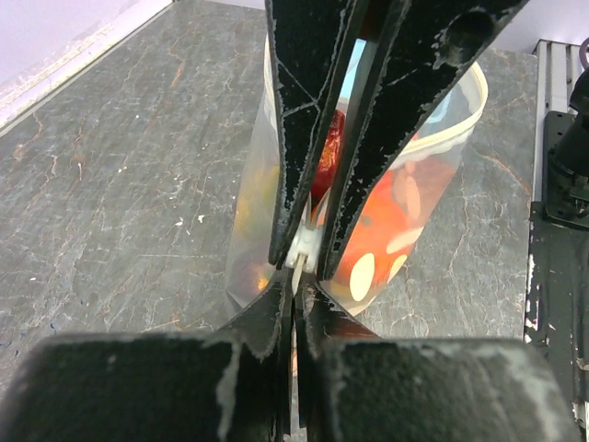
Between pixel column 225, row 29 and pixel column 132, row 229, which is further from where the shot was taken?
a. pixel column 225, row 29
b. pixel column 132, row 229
a

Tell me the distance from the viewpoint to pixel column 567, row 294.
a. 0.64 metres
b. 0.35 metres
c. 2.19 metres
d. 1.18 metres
b

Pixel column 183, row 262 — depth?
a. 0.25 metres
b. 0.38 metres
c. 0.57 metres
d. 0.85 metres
b

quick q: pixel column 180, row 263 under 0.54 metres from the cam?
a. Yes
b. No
a

